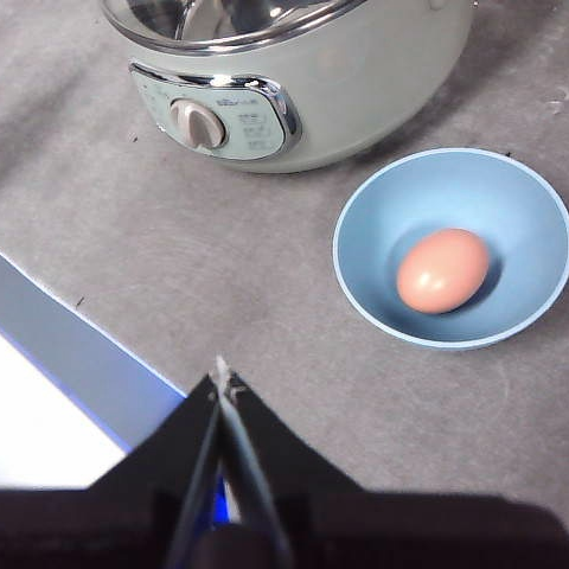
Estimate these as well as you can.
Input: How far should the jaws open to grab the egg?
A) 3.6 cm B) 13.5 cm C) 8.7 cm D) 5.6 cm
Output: D
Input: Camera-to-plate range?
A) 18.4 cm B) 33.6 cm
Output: B
